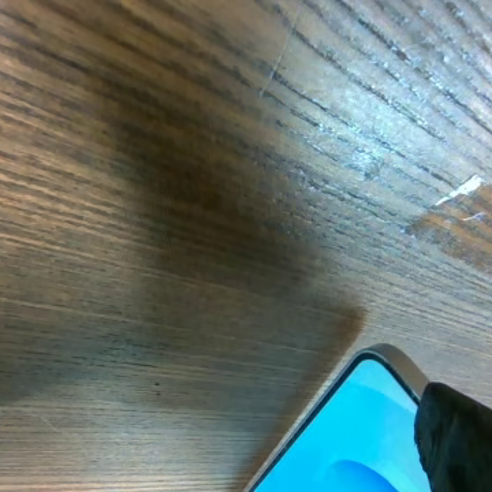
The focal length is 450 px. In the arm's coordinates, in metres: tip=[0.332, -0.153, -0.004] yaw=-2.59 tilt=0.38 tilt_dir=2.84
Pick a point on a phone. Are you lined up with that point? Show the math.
Phone: pixel (347, 428)
Spot straight below the gripper: (190, 350)
Error right in the picture ≈ 0.039 m
Error up in the picture ≈ -0.025 m
Picture right, in the arm's axes = (cos(yaw), sin(yaw)) = (cos(-2.59), sin(-2.59)) = (-0.852, -0.524)
Picture up, in the arm's axes = (-sin(yaw), cos(yaw)) = (0.524, -0.852)
Move = error right * picture right + error up * picture up = 0.039 * (-0.852, -0.524) + (-0.025) * (0.524, -0.852) = (-0.046, 0.001) m
Goal = tip + move = (0.332, -0.153) + (-0.046, 0.001) = (0.286, -0.152) m
Length of the move = sqrt((-0.046)^2 + 0.001^2) = 0.046 m
Lined up (within 0.02 m)? 0.046 >= 0.02, so no
